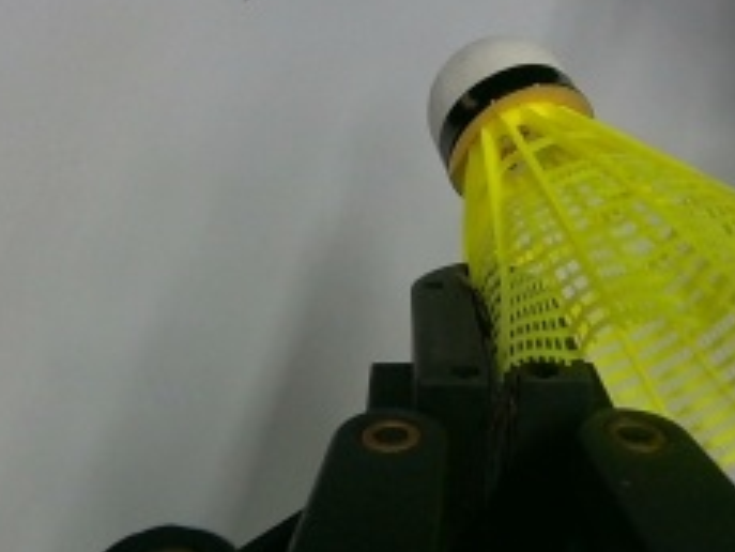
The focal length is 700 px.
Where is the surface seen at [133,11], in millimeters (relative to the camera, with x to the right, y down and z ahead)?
(-87, -99, 271)

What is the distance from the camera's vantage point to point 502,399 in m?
0.081

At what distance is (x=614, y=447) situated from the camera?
69mm

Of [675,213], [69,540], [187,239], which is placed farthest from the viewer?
[187,239]

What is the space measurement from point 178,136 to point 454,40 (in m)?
0.106

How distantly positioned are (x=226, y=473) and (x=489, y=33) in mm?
180

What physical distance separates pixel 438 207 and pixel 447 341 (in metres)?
0.155

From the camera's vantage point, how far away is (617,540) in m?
0.061

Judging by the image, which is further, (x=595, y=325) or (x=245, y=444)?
(x=245, y=444)

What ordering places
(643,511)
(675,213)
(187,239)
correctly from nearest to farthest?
1. (643,511)
2. (675,213)
3. (187,239)

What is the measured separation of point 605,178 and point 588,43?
0.184 meters

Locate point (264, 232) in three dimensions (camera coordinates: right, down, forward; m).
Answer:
(-0.034, -0.014, 0.238)

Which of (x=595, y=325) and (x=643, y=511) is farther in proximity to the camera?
(x=595, y=325)

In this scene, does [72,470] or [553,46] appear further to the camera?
[553,46]

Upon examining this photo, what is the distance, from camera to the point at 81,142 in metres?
0.253

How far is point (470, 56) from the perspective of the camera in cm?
11.0

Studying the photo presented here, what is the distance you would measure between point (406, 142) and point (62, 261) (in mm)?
123

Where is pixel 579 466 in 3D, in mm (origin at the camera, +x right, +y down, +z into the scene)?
(22, 20, 71)

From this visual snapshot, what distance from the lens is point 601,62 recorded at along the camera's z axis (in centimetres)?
25.1

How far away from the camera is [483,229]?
9.7cm

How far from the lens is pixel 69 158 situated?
0.252 m

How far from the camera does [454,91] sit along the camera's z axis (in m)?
0.107

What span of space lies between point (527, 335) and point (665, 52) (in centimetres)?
20.5
